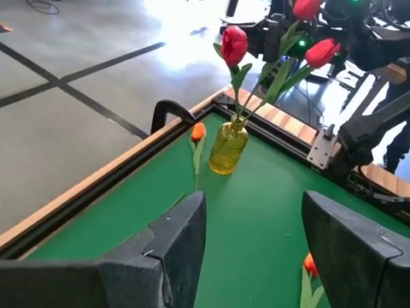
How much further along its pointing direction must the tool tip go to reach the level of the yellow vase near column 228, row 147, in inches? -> 17.0 in from the fingertips.
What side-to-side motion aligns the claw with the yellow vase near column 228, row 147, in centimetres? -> Roughly 1.3 cm to the left for the yellow vase near column 228, row 147.
